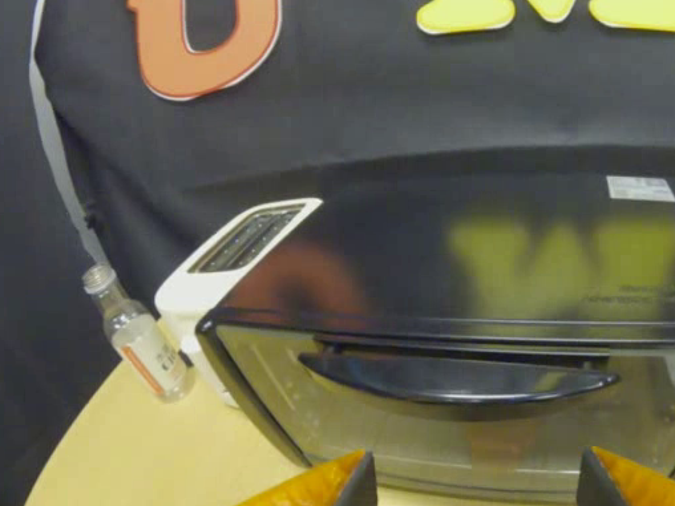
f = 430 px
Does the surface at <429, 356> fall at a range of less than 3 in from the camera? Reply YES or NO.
NO.

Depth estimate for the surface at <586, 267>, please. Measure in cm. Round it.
The depth is 19 cm.

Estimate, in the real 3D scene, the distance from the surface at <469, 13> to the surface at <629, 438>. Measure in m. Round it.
My estimate is 0.53 m.

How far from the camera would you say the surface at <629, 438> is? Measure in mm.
Around 161 mm.

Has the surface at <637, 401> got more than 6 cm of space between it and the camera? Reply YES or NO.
YES.

